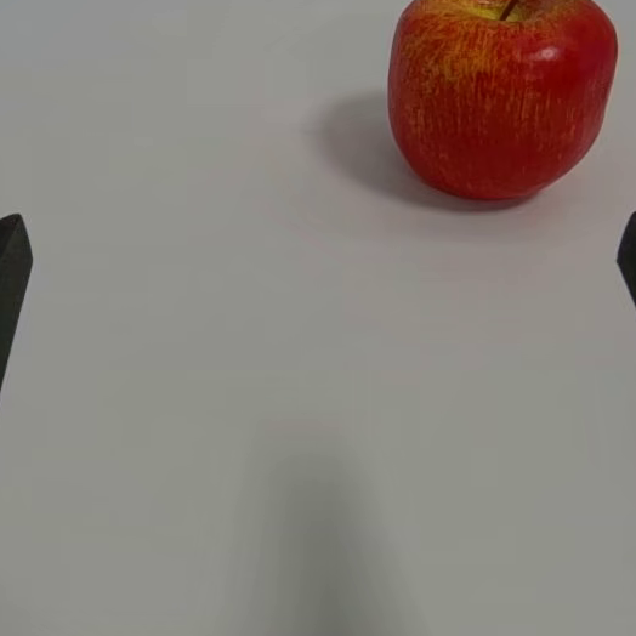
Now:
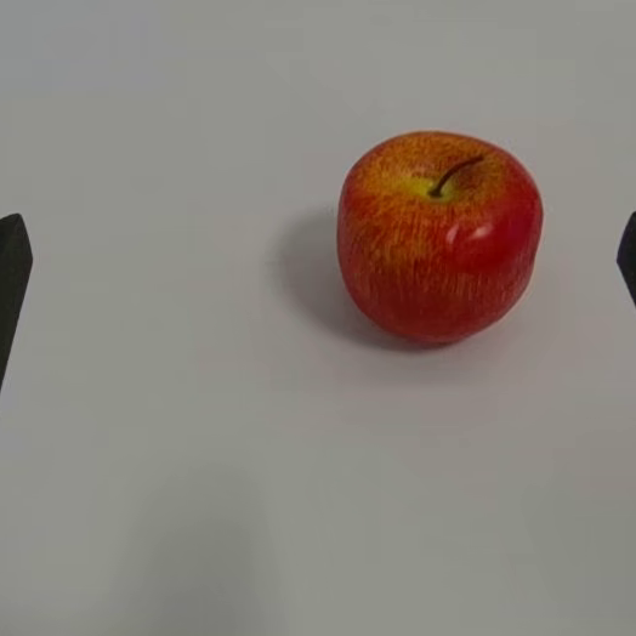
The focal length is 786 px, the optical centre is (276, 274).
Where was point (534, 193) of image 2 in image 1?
[609, 23]
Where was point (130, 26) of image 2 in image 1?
out of view
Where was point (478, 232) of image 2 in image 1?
[547, 52]
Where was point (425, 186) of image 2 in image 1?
[489, 14]
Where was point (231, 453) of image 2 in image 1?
[261, 285]
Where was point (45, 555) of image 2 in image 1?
[45, 363]
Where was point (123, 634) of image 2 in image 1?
[126, 440]
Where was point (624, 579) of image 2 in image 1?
out of view
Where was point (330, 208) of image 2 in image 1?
[378, 91]
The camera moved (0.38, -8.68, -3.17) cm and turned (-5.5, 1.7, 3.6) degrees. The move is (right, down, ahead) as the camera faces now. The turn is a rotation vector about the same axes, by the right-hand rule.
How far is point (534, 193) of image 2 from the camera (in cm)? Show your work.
Match in image 1: (609, 23)
Lens distortion: small
With the camera's turn undone = (609, 23) rotated by (5.5, -1.7, -3.6) degrees = (575, -80)
Parallax in y = -80 - 193 = -273 px
Pixels from centre = -80 - 274 = -354 px
Depth = (focal length * move down - pixels from centre * move ahead) / parallax = (786 * (-8.68) - (-354) * (-3.17)) / (-273) = (-6822.48 - 1122.18) / (-273) = -7944.66 / (-273) = 29.1 cm
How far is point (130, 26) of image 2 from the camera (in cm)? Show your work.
Match in image 1: out of view, so can't triangulate
Depth by eye ≈ 49.2 cm
